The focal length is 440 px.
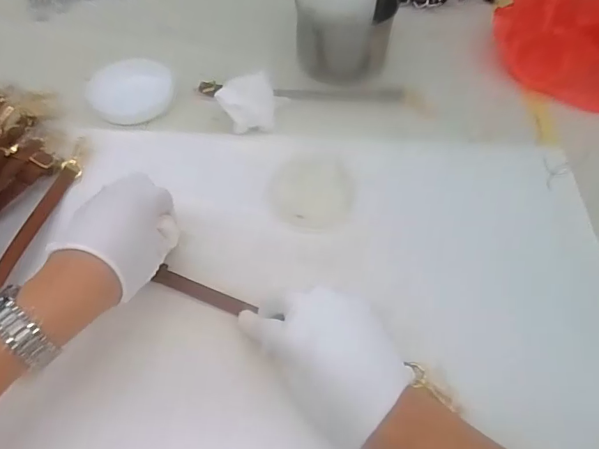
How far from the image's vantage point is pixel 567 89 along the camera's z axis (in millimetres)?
641

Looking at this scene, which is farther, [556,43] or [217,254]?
[556,43]

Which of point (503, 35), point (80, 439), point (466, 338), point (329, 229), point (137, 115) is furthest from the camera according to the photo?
point (503, 35)

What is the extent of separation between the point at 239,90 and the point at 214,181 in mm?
124

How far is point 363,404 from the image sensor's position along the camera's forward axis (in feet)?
1.167

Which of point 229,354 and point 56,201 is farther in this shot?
point 56,201

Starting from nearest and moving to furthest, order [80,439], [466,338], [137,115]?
[80,439] → [466,338] → [137,115]

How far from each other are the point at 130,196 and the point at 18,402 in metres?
0.192

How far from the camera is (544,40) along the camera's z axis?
0.634 metres

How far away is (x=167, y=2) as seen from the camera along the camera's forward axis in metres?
0.730

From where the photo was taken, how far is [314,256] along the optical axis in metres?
0.482

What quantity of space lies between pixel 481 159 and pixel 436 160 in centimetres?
5.9

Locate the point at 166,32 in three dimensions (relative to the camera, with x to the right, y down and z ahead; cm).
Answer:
(-21.4, -30.9, 69.8)

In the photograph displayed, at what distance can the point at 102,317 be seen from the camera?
1.343 feet

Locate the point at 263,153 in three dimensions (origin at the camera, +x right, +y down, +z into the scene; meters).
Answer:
(-0.046, -0.090, 0.549)

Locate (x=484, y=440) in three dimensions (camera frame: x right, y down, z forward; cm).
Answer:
(14.1, 16.5, 33.8)

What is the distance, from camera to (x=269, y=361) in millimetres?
397

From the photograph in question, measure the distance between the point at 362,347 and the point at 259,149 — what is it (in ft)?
0.948

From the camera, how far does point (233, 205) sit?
50.9 centimetres

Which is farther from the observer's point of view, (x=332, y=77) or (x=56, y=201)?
(x=332, y=77)

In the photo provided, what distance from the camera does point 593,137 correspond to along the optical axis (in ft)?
1.964

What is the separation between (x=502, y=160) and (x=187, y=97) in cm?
42.5
